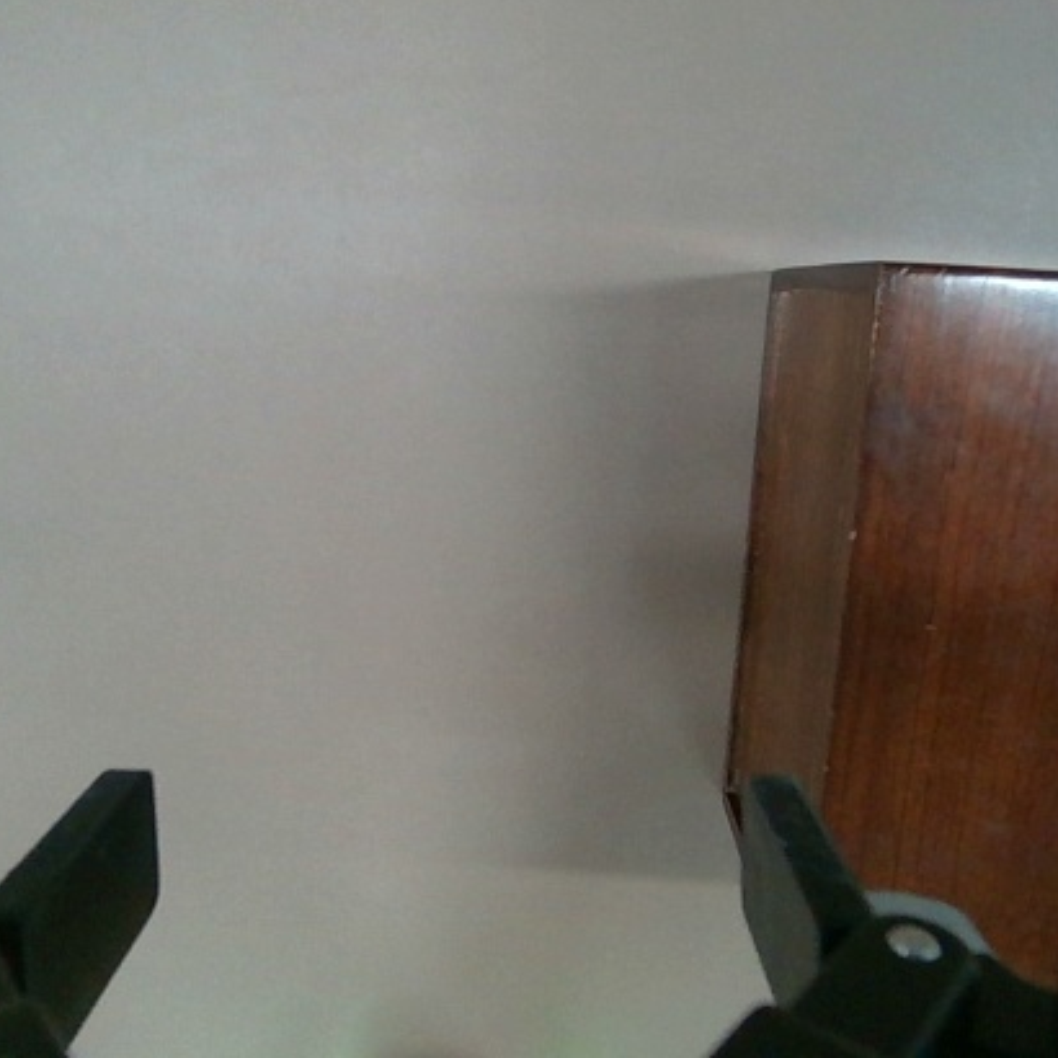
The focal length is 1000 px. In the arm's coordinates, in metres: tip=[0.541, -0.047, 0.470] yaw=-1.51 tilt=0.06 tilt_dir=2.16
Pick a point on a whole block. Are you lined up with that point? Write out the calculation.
Whole block: pixel (1033, 638)
Going straight down, the gripper lands at: (533, 458)
Offset right in the image ≈ 0.220 m
Offset up in the image ≈ -0.052 m
Image right, in the arm's axes = (cos(yaw), sin(yaw)) = (cos(-1.51), sin(-1.51)) = (0.061, -0.998)
Image up, in the arm's axes = (-sin(yaw), cos(yaw)) = (0.998, 0.061)
Move = offset right × image right + offset up × image up = 0.220 × (0.061, -0.998) + (-0.052) × (0.998, 0.061) = (-0.038, -0.223) m
New position = tip + move = (0.541, -0.047) + (-0.038, -0.223) = (0.503, -0.270) m
Length of the move = √((-0.038)² + (-0.223)²) = 0.226 m
Lined up (within 0.02 m)? 0.226 ≥ 0.02, so no
